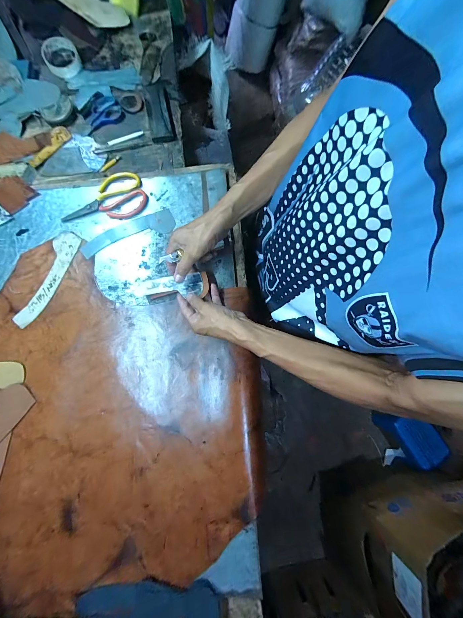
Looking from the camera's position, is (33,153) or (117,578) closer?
(117,578)

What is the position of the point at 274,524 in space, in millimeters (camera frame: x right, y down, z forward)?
(204, 1033, 1199)

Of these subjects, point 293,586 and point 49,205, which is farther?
point 293,586

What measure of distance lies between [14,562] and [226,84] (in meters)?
1.330

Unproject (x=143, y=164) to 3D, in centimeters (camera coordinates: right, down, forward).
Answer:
(-20.5, -33.7, 57.3)

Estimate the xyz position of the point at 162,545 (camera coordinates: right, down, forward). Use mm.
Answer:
(-115, 389, 407)

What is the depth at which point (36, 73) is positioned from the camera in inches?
24.46

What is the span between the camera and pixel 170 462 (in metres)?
0.434

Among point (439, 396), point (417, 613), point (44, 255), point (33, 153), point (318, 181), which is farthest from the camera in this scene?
point (417, 613)

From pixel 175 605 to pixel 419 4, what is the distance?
0.723 m

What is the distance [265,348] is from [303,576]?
1.316 meters

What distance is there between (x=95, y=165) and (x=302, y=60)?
59.00 inches

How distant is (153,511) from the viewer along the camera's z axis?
41.7 centimetres

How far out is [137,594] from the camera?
0.387m

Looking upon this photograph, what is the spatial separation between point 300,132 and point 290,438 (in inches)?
50.56

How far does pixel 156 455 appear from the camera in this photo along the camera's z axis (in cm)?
43.7

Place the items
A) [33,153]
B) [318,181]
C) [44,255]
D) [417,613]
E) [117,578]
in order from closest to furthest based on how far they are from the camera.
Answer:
[318,181] < [117,578] < [44,255] < [33,153] < [417,613]

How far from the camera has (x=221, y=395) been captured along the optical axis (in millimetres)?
451

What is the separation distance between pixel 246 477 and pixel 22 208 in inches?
27.55

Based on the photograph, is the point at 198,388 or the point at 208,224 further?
the point at 198,388

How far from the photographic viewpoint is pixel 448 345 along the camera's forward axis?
18.7cm

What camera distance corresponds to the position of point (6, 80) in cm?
58.7

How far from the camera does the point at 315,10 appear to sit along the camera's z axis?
122.1 centimetres
